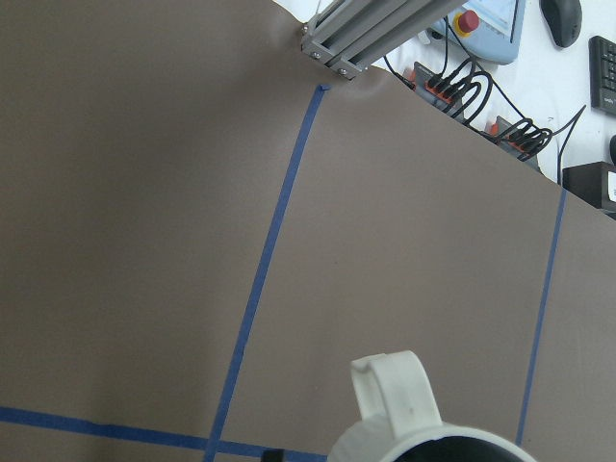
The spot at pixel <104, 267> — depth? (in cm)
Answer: The spot at pixel <104, 267> sits about 35.2 cm away.
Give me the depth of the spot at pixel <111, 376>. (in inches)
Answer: Close to 13.8 in.
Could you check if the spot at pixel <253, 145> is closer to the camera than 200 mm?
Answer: no
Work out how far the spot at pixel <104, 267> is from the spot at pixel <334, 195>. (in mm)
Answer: Looks like 222 mm.
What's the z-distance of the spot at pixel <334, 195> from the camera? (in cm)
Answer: 45.4 cm, roughly.
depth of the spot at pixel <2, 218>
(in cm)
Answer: I'd say 32.2 cm.
